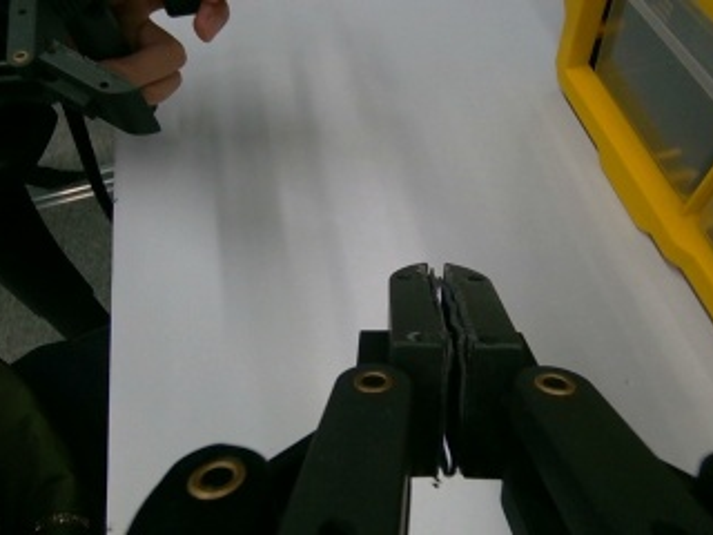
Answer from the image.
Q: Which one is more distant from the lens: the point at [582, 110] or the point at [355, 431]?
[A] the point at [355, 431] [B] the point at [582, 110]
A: B
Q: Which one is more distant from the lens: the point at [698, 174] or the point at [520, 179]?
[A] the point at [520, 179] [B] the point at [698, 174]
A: A
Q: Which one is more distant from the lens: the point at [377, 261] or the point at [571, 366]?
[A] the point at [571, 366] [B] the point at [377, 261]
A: B
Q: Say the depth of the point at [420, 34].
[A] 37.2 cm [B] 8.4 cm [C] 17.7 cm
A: A
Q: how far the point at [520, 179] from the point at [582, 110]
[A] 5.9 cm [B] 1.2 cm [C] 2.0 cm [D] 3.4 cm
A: A
